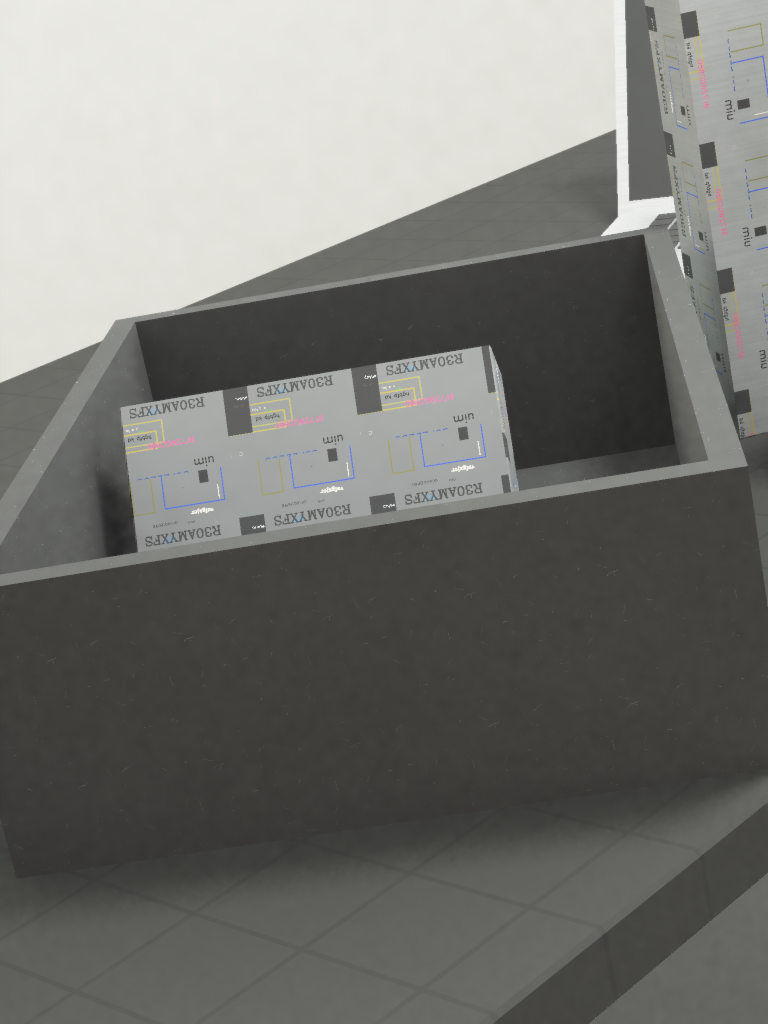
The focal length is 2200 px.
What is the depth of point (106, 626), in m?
0.815
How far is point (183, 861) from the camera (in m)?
0.840
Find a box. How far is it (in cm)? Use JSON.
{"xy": [318, 448], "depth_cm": 100.9}
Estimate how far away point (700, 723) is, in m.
0.817
